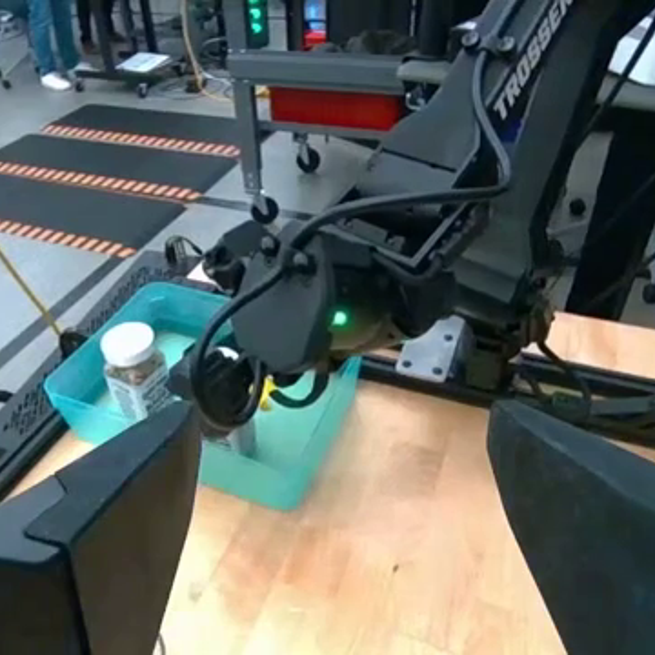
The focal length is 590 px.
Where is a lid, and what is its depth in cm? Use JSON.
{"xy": [126, 342], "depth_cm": 50.6}
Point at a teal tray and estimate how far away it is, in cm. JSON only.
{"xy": [268, 479], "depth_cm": 47.7}
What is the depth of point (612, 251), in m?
0.954
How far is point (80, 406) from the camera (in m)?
0.522
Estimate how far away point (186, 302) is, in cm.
65.8
